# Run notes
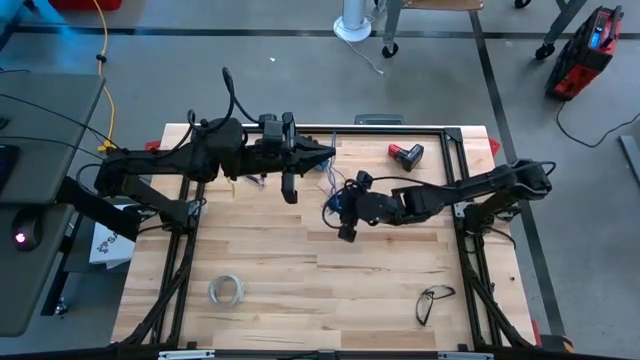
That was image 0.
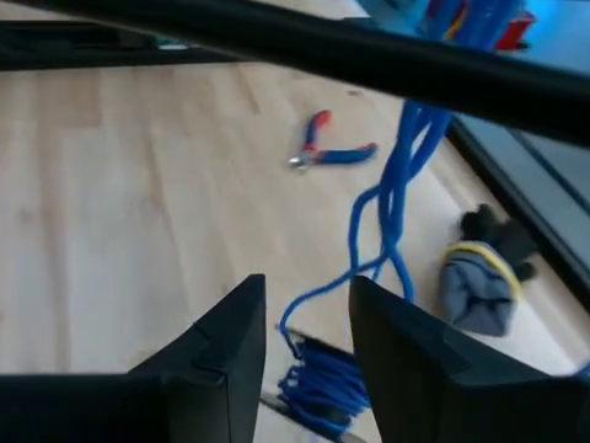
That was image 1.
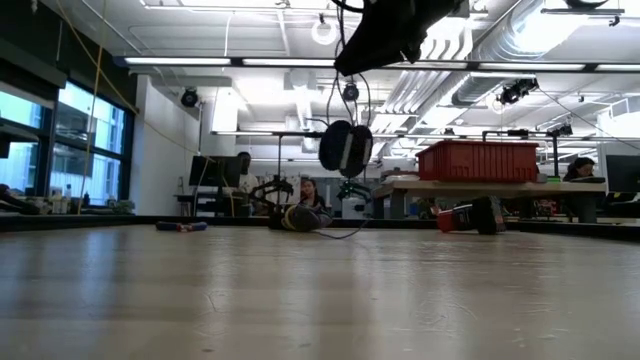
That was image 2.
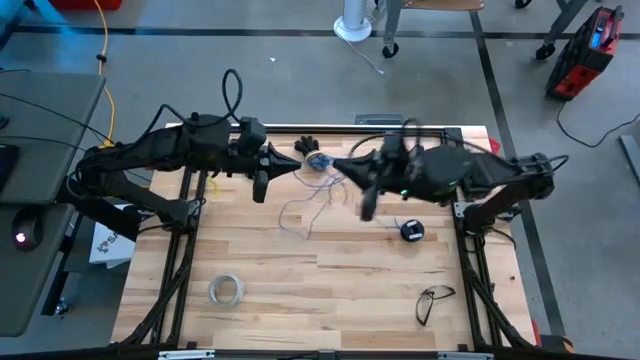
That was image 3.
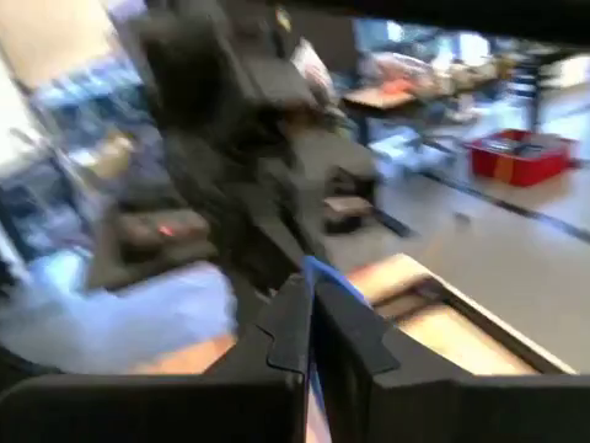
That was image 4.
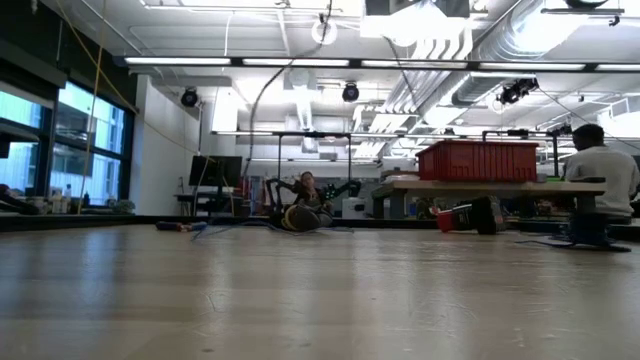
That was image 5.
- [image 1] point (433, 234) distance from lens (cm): 41.5
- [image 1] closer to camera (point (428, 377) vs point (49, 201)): point (428, 377)
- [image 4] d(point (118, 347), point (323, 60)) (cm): 261.7
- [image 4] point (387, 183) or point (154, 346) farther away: point (387, 183)
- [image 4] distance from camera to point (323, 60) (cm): 328.3
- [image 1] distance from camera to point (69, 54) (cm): 44.6
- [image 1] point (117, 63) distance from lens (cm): 47.2
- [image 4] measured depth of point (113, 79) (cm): 285.3
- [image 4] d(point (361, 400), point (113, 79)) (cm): 328.2
